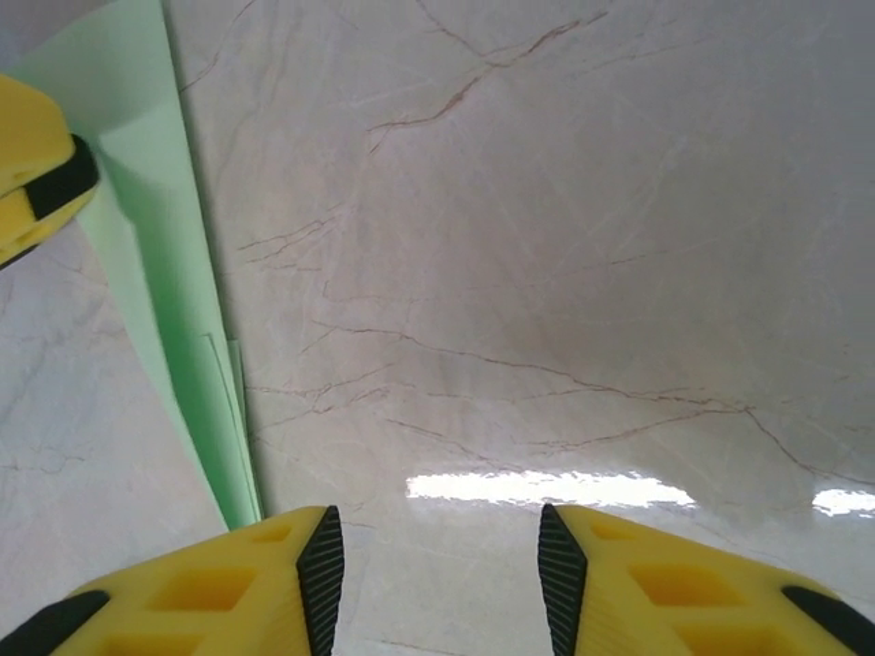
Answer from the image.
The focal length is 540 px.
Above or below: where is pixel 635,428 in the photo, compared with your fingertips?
Above.

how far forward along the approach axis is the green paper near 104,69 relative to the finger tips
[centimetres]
Approximately 11.5cm.

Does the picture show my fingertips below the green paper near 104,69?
Yes.

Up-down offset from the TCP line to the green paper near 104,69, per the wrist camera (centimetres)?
Up 7.2cm.

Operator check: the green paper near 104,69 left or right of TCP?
Left.

